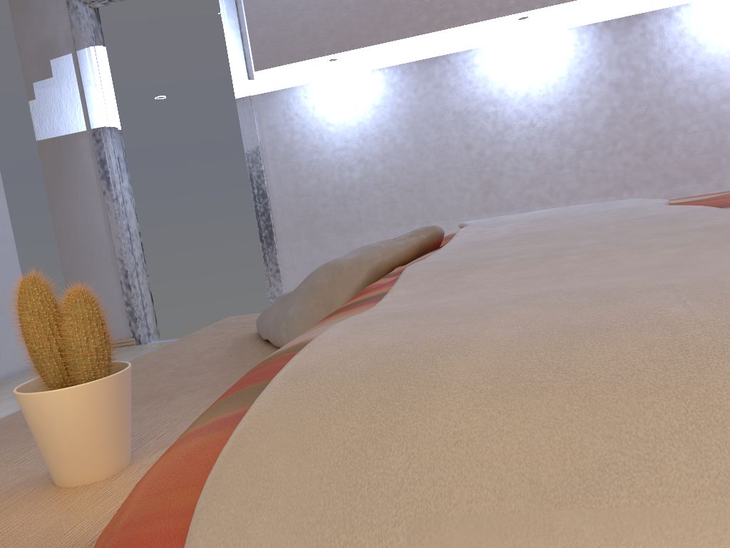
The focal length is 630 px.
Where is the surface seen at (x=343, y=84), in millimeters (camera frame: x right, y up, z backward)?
(-111, 1000, -3342)

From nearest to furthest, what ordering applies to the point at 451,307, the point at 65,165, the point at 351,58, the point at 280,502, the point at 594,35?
1. the point at 280,502
2. the point at 451,307
3. the point at 594,35
4. the point at 351,58
5. the point at 65,165

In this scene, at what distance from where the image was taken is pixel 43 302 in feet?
2.67

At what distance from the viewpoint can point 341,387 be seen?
14.8 inches

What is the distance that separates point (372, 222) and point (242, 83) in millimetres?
1046

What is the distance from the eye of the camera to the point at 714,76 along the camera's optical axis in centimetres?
293

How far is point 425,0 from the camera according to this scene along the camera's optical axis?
2975mm

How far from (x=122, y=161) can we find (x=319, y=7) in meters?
1.55

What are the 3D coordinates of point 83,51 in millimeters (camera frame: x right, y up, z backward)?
(-1634, 1291, -3664)

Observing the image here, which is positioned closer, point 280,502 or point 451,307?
point 280,502

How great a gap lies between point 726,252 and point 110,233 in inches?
146

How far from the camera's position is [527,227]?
1.30 metres

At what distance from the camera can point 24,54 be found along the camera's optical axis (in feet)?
12.4

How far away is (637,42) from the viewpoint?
2.99 metres

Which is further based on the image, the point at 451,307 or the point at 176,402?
the point at 176,402

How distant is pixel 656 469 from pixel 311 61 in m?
3.14

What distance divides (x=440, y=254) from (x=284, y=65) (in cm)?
245

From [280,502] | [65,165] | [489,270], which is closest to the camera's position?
[280,502]

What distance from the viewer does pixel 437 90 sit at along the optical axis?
3.23 meters

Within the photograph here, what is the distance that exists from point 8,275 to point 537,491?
3790 millimetres

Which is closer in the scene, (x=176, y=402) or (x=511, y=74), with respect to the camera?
(x=176, y=402)

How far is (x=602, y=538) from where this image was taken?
10.6 inches

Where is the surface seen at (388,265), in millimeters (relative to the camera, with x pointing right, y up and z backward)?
(51, 18, -1402)
